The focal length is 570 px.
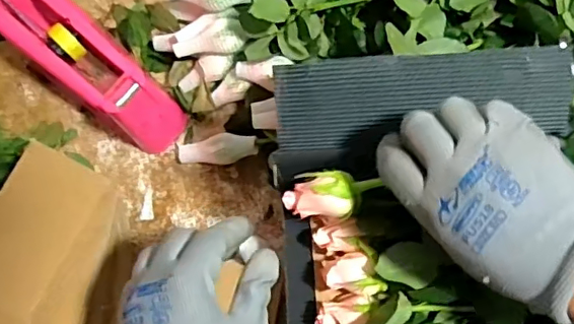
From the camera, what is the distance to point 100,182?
1.627ft

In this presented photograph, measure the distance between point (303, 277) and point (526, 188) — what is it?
8.22 inches

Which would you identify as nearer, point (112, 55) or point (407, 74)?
point (407, 74)

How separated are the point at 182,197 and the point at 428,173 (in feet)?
1.14

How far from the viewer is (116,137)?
62.8cm

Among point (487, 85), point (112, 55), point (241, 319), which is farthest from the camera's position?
point (112, 55)

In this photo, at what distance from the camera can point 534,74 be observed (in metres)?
0.39

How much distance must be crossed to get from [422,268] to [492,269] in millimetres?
93

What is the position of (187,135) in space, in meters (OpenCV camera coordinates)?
(-0.106, -0.028, 0.619)

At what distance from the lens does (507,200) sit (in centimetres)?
30.2

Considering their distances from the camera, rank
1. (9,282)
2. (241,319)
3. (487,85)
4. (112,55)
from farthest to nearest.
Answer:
1. (112,55)
2. (9,282)
3. (487,85)
4. (241,319)

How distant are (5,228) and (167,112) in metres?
0.19

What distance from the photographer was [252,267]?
38.0 cm

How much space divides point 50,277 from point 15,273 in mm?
28

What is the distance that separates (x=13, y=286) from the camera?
0.48 metres

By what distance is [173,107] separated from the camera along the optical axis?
0.60 meters

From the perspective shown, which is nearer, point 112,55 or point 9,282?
point 9,282

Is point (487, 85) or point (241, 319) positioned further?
point (487, 85)

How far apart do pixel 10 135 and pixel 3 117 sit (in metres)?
0.03

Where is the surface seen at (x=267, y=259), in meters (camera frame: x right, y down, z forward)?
(-0.012, 0.066, 0.385)

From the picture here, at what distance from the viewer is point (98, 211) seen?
0.50 m

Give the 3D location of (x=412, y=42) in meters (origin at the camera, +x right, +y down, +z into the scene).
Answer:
(0.117, -0.110, 0.524)

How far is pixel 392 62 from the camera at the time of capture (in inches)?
15.65
